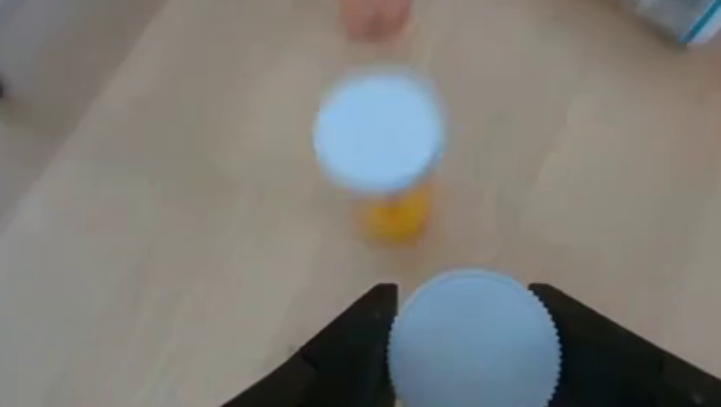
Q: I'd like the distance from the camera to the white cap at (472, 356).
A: 8.1 cm
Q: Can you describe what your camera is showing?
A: A blurry view from above shows a pale wooden-looking surface with an orange container under a pale lid, while a black gripper at the bottom edge holds something with a ridged, pale round cap.
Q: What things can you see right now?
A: I see two pale round caps, an orange container under one of them, black gripper jaws, a pinkish blurry object, part of a white and blue object, and a light tabletop.
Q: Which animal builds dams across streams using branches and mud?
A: Beavers build dams out of branches and mud.
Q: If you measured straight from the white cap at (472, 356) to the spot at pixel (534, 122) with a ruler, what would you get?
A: 11.3 cm
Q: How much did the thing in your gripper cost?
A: I can't tell its price from what I see.
